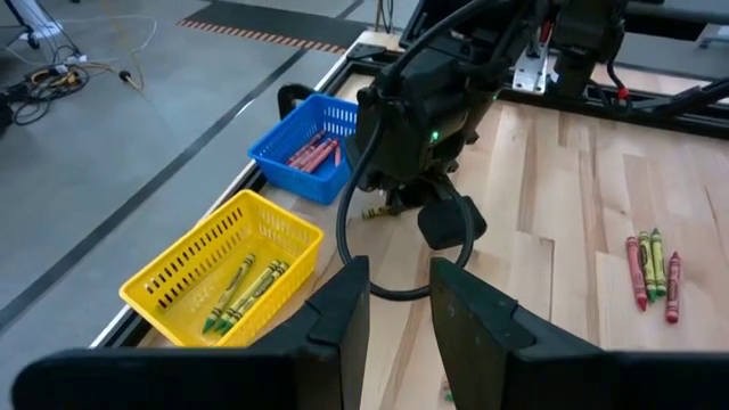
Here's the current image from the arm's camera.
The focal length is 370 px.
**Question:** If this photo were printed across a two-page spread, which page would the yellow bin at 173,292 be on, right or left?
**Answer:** left

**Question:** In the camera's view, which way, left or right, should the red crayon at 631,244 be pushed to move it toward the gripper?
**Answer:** left

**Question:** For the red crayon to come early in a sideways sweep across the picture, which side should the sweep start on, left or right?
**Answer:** right

